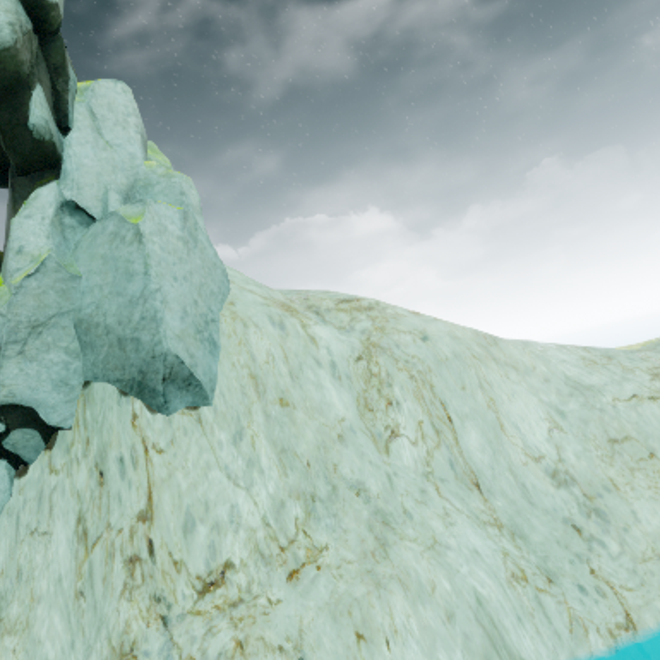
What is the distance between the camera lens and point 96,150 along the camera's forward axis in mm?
16709

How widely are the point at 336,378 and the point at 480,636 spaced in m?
7.39

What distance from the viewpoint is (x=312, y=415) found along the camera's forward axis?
1629 centimetres

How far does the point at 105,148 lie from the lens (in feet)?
56.0

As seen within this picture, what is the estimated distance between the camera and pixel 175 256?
16.0 m

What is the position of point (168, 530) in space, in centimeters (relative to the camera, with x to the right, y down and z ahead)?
(-433, 531, 1434)

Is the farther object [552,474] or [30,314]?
[552,474]

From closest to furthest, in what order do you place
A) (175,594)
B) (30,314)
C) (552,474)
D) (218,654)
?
(218,654), (175,594), (30,314), (552,474)

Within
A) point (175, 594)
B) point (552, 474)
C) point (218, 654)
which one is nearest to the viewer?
point (218, 654)

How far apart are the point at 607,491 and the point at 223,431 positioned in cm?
1083

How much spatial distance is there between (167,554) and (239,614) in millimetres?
2412

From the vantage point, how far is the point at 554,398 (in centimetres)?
1869

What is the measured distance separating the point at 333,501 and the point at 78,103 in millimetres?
14751

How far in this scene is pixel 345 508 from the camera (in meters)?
14.8

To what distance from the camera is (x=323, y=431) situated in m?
16.1

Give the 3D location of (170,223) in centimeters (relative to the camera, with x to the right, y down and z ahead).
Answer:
(-493, -326, 1617)

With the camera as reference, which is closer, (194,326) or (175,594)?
(175,594)

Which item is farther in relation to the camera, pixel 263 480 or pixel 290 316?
pixel 290 316

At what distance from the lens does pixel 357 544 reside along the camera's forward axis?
46.1 feet

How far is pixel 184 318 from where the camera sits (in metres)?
15.6

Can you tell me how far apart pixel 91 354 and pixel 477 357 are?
1221 centimetres

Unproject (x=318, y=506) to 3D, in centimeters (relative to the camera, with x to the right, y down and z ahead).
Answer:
(-41, 468, 1492)

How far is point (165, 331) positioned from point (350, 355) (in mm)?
5918
